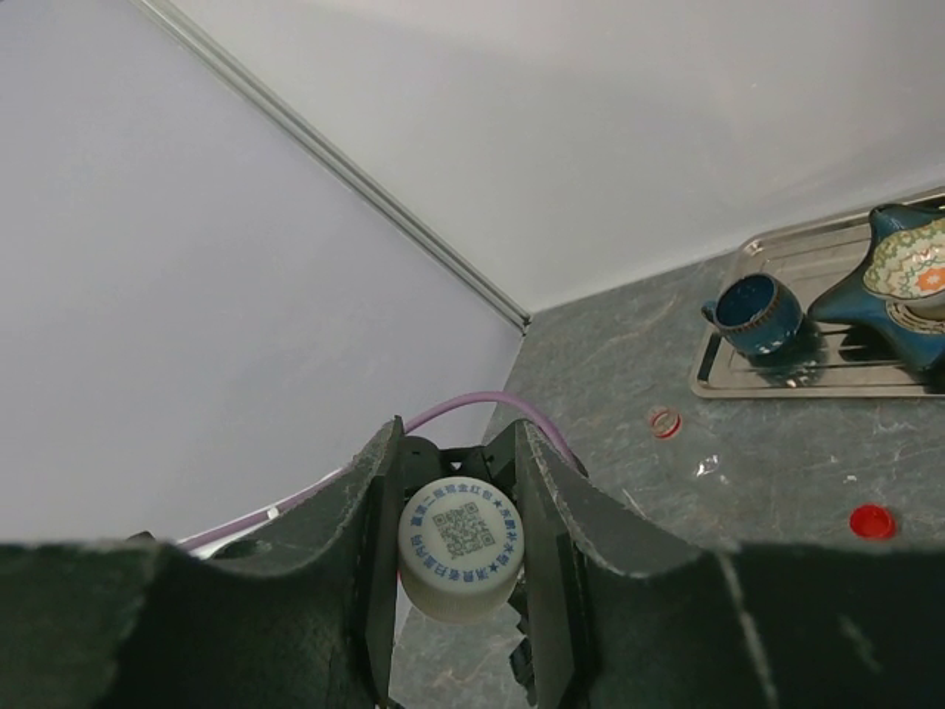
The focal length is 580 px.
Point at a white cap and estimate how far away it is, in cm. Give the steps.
Position in the image: (461, 539)
Endpoints: (460, 477), (460, 624)
Apparent size = 624 − 477 = 147 px
True size ≈ 2.8 cm
Depth = focal length × true size / apparent size = 580 × 2.8 / 147 = 11.0 cm
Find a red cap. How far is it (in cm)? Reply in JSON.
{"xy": [871, 520], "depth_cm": 47.4}
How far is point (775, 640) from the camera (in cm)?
3.1
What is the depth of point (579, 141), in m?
0.797
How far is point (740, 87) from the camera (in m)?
0.650
